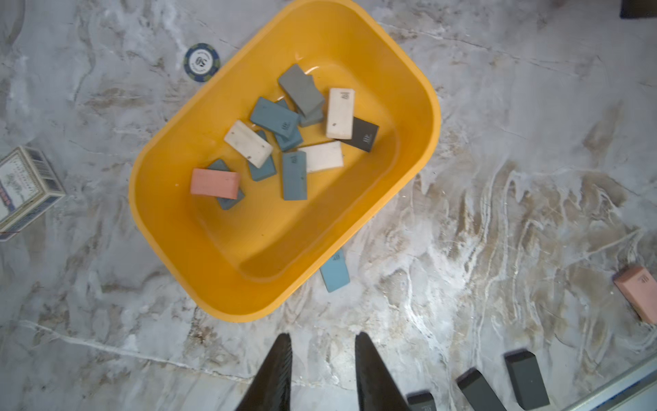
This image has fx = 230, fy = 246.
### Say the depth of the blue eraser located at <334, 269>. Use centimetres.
24.1 cm.

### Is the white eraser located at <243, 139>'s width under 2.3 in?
Yes.

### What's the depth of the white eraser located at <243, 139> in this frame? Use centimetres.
22.7 cm.

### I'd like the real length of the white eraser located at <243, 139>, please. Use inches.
1.9 in.

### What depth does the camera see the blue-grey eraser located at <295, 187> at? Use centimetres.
22.8 cm.

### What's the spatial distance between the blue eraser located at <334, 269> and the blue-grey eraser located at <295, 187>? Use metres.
0.088 m.

